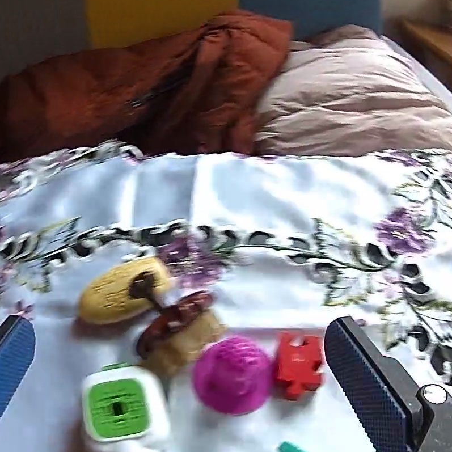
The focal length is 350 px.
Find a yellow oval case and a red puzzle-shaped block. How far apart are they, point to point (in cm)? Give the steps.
Yellow oval case: pixel (104, 301), depth ~ 25.0 cm
Red puzzle-shaped block: pixel (299, 358), depth ~ 21.5 cm
Offset in the image plane ~ 14.2 cm
Depth offset = 25.0 - 21.5 = 3.5 cm
Straight-line distance = sqrt(offset in the image plane**2 + depth offset**2) = sqrt(14.2**2 + 3.5**2) = 14.6 cm
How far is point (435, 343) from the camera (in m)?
0.209
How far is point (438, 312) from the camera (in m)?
0.227
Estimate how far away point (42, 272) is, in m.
0.298
